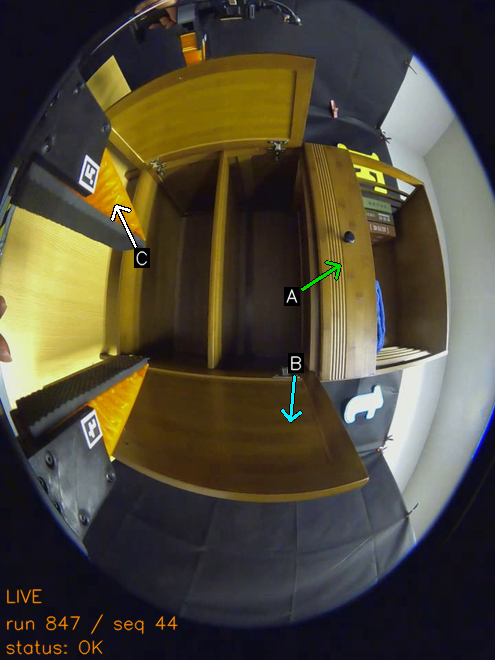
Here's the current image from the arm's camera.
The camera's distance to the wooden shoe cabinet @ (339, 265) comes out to 15.2 in.
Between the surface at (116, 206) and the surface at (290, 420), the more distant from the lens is the surface at (290, 420).
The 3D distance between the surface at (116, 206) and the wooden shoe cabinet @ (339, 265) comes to 16.7 in.
